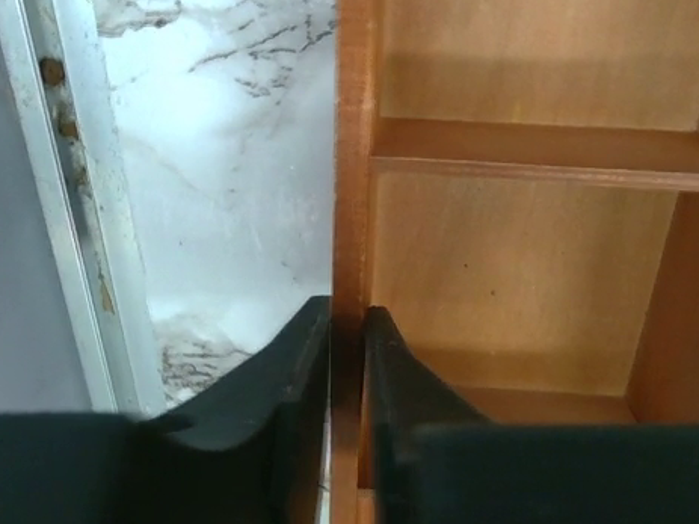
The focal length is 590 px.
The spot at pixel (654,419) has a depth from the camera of 15.7cm.
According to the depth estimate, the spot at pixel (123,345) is 22.0cm from the camera.
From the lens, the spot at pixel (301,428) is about 9.5cm away.
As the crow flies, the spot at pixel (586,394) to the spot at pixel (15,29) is 20.2cm.
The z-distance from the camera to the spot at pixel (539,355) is 17.0cm.
